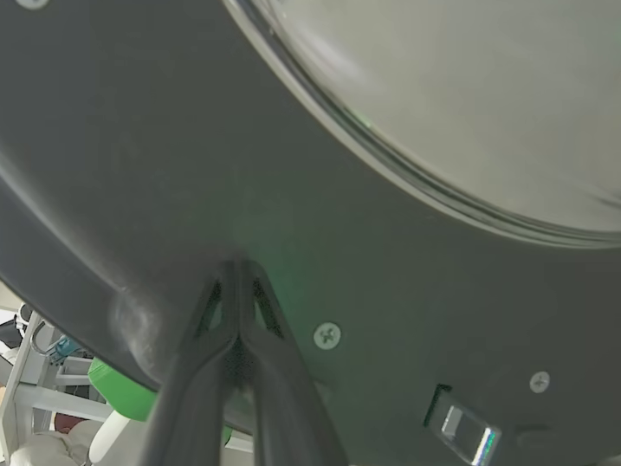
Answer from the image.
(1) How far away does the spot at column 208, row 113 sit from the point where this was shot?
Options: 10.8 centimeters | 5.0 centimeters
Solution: 10.8 centimeters
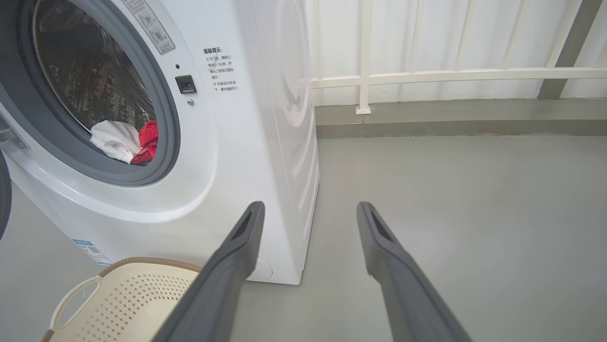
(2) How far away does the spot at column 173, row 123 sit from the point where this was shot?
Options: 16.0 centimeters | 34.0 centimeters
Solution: 34.0 centimeters
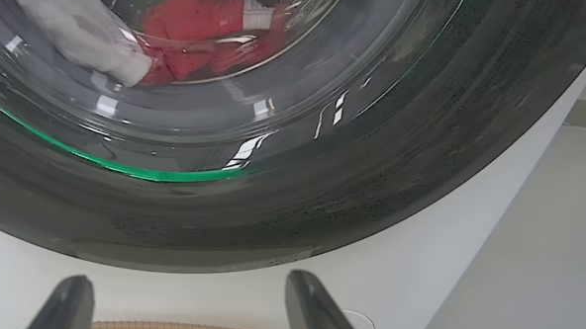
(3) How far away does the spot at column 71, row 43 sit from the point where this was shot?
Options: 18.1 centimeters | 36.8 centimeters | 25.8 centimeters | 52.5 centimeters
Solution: 36.8 centimeters
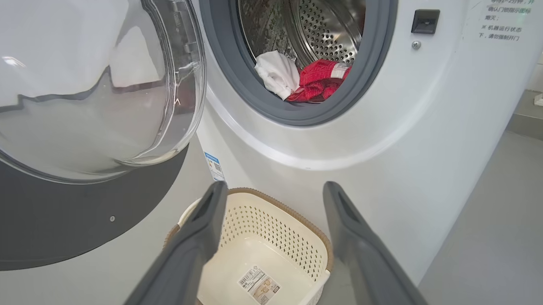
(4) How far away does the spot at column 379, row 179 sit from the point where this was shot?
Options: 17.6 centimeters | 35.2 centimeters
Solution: 35.2 centimeters
